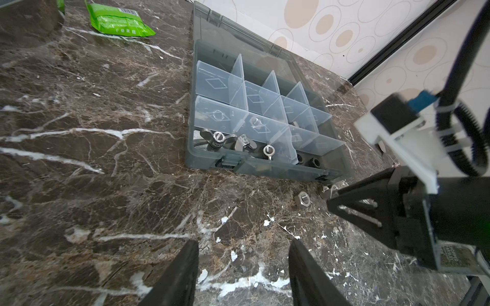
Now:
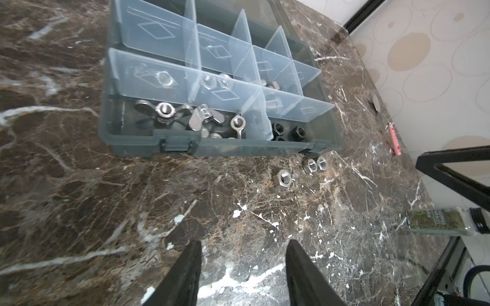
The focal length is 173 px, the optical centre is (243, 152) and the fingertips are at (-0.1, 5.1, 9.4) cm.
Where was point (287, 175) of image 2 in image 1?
[306, 197]
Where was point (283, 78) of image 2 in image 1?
[301, 119]
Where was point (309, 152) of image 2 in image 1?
[325, 179]
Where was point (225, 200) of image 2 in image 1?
[258, 211]
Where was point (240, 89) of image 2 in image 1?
[272, 125]
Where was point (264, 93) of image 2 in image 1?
[290, 129]
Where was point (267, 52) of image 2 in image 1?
[289, 100]
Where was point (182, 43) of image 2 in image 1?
[228, 92]
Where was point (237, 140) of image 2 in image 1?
[270, 162]
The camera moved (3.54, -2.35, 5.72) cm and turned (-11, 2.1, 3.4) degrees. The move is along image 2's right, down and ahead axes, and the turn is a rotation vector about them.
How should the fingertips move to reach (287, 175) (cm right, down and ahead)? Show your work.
Same point in image 1: (306, 197)
Lens distortion: small, but non-square pixels can throw off triangulation
Estimated depth ≈ 24.3 cm
Right of the camera = (x − centre x) × depth ÷ focal length = (287 − 243) × 24.3 ÷ 173 = 6.2 cm
Down from the camera = (y − centre y) × depth ÷ focal length = (175 − 152) × 24.3 ÷ 173 = 3.2 cm
Offset = (right, down, depth) − fingertips = (6.2, 3.2, 24.3) − (-0.1, 5.1, 9.4) = (6.3, -1.9, 14.9) cm
Between the fingers? no
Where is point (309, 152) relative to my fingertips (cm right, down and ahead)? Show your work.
Same point in image 1: (325, 179)
Lens distortion: small, but non-square pixels can throw off triangulation
Estimated depth ≈ 24.9 cm
Right of the camera = (x − centre x) × depth ÷ focal length = (309 − 243) × 24.9 ÷ 173 = 9.5 cm
Down from the camera = (y − centre y) × depth ÷ focal length = (152 − 152) × 24.9 ÷ 173 = 0.0 cm
Offset = (right, down, depth) − fingertips = (9.5, 0.0, 24.9) − (-0.1, 5.1, 9.4) = (9.6, -5.1, 15.5) cm
Between the fingers? no
